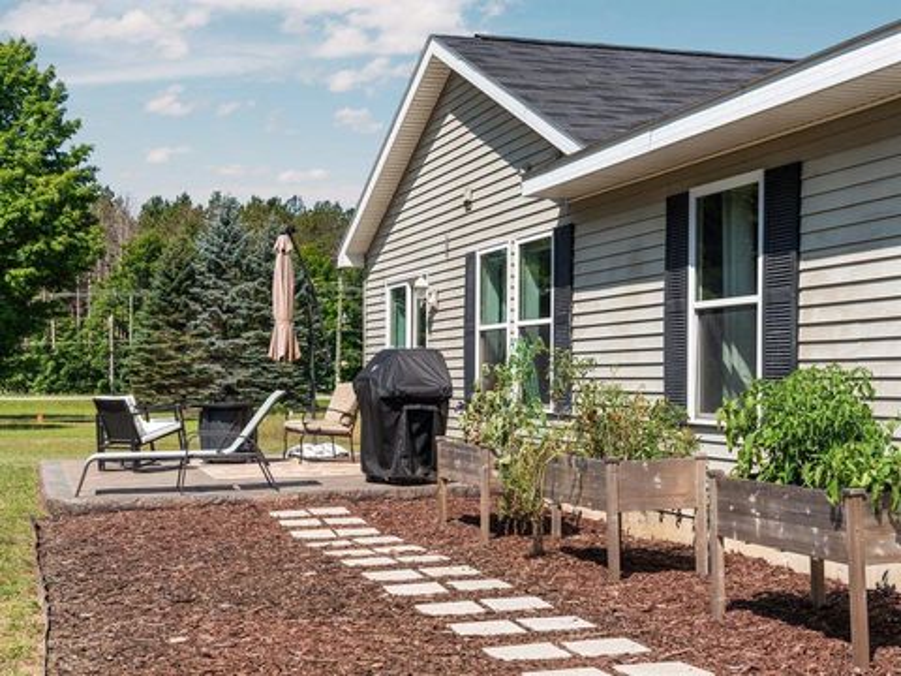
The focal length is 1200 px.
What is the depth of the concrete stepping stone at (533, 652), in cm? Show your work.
Edge pixels: (487, 654), (565, 650)
True size ≈ 31.2 cm
Apparent size = √((565 - 487)² + (654 - 650)²) = 78 px
Distance from the camera = focal length × true size / apparent size = 1200 × 31.2 / 78 = 480.0 cm
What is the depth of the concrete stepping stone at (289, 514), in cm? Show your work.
Edge pixels: (269, 514), (308, 514)
True size ≈ 30.1 cm
Apparent size = 308 - 269 = 39 px
Distance from the camera = focal length × true size / apparent size = 1200 × 30.1 / 39 = 926.2 cm
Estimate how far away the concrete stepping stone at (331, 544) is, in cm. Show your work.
Edge pixels: (305, 546), (352, 542)
True size ≈ 30.3 cm
Apparent size = √((352 - 305)² + (546 - 542)²) = 47 px
Distance from the camera = focal length × true size / apparent size = 1200 × 30.3 / 47 = 773.6 cm
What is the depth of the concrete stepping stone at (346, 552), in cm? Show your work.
Edge pixels: (324, 554), (373, 551)
True size ≈ 30.0 cm
Apparent size = √((373 - 324)² + (554 - 551)²) = 49 px
Distance from the camera = focal length × true size / apparent size = 1200 × 30.0 / 49 = 734.7 cm
